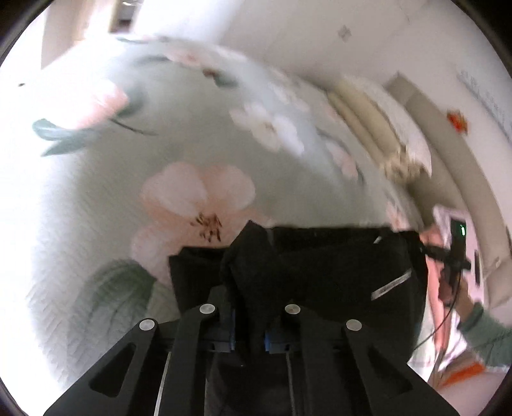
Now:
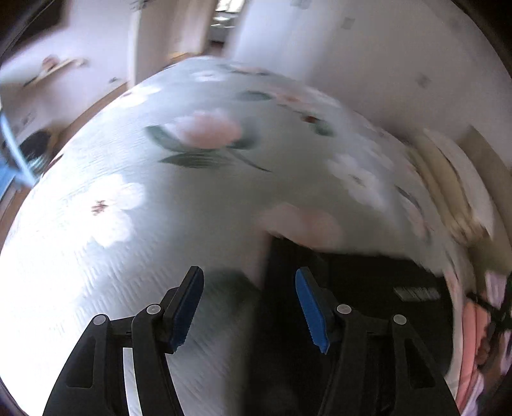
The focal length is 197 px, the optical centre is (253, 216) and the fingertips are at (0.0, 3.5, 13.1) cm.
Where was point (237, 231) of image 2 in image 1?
[120, 211]
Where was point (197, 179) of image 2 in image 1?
[77, 164]
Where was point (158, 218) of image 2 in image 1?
[41, 222]
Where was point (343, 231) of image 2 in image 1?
[256, 185]
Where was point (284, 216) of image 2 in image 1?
[177, 179]
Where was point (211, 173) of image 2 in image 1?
[92, 152]
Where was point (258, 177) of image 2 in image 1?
[146, 142]
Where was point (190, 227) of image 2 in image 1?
[71, 222]
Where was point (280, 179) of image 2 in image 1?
[171, 140]
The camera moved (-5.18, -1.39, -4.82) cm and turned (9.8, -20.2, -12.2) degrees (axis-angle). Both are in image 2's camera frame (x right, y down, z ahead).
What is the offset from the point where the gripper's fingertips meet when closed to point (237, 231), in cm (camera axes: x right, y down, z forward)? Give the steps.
Same point in image 1: (120, 211)
Lens distortion: too large to triangulate
Depth ~ 27.3 cm
Right of the camera = (x - centre x) * depth / focal length = (237 - 253) * 27.3 / 197 = -2.2 cm
Down from the camera = (y - centre y) * depth / focal length = (231 - 216) * 27.3 / 197 = 2.1 cm
From the fingertips = (right, down, depth) - fingertips = (-2.2, 2.1, 27.3) - (0.0, 3.5, 13.1) = (-2.2, -1.4, 14.2) cm
Between the fingers? no
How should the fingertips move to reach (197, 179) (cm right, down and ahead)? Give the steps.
Same point in image 1: (77, 164)
Lens distortion: too large to triangulate
Depth ~ 30.1 cm
Right of the camera ~ -9.0 cm
Down from the camera ~ -5.9 cm
From the fingertips = (right, down, depth) - fingertips = (-9.0, -5.9, 30.1) - (0.0, 3.5, 13.1) = (-9.0, -9.4, 17.0) cm
Between the fingers? no
